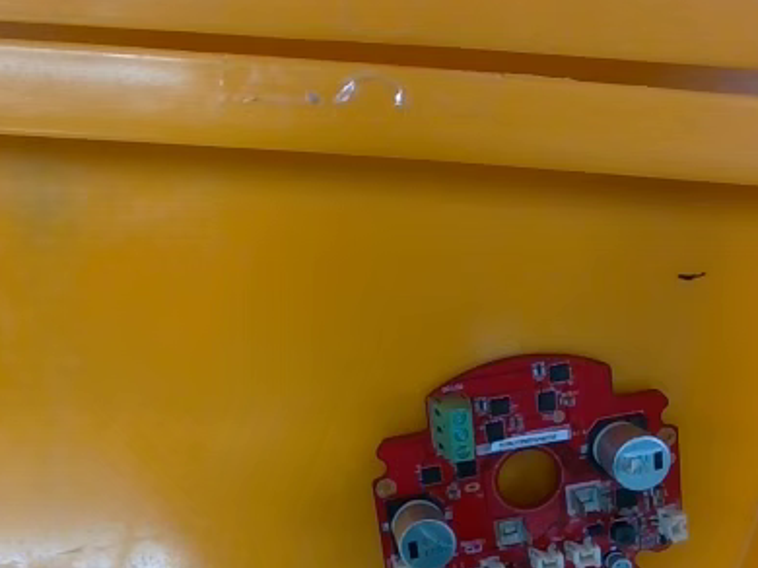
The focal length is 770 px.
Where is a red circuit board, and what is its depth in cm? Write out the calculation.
Location: (582, 399)
Opposite edges: (375, 504), (678, 489)
Size in pixels = √((678 - 375)² + (504 - 489)²) = 303 px
Actual size ≈ 9.1 cm
Distance = focal length · actual size / size in pixels = 770 · 9.1 / 303 = 23.1 cm
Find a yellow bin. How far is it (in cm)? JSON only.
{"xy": [148, 191], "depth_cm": 19.8}
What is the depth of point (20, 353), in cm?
21.4
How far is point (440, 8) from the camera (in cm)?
12.4
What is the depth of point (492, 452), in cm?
22.4
